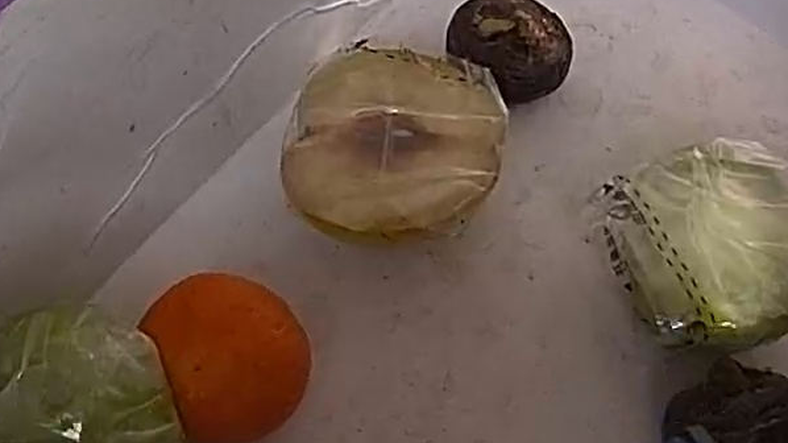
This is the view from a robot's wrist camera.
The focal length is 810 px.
Is the orange at column 229, row 357 narrow enough to be grasped by fingers that can open only to 5.3 cm? (Y/N) -> Y.
In the frame, is the orange at column 229, row 357 to the right or to the left of the wrapped green ball at column 75, row 417? -> Right.
